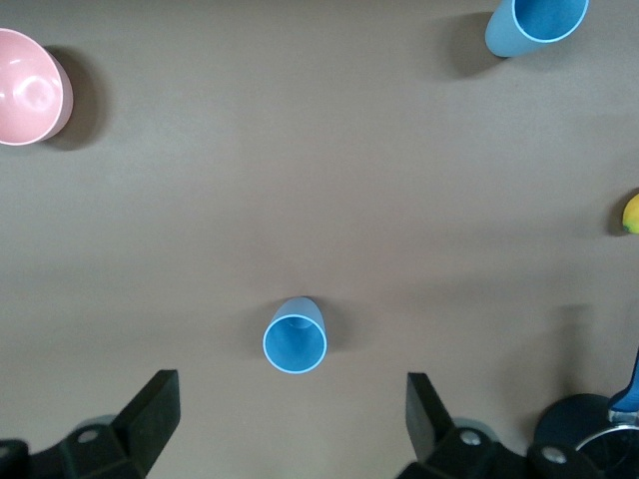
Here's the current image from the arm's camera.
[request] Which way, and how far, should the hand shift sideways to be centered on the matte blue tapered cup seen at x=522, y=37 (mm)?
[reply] About 230 millimeters right, I think.
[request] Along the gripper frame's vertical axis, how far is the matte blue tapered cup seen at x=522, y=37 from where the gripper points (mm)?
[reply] The gripper should go 249 millimeters up.
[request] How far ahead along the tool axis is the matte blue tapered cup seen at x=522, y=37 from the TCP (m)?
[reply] 0.278 meters.
